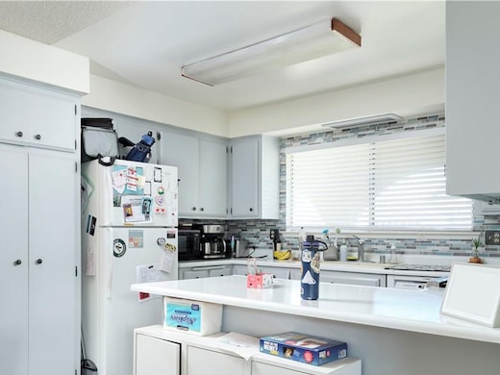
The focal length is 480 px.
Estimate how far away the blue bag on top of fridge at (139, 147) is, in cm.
395.5
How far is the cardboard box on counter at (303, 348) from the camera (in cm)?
186.8
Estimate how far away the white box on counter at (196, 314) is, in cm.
231.1
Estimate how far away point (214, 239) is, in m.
5.08
